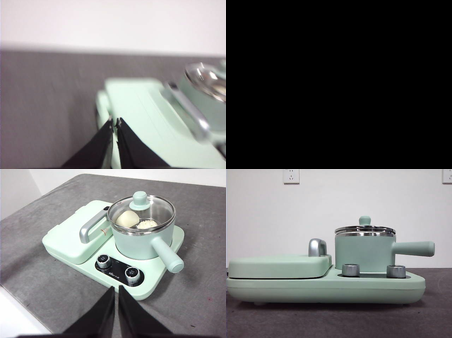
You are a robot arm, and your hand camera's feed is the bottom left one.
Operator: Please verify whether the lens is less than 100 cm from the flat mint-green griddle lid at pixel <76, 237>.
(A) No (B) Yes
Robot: B
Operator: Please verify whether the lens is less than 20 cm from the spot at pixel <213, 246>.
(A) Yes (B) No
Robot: B
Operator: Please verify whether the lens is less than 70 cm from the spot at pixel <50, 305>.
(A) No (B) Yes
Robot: B
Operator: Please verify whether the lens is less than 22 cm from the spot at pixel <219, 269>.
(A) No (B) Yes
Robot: A
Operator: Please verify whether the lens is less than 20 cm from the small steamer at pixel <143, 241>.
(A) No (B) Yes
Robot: A
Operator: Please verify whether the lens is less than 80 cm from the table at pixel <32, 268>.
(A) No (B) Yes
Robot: B
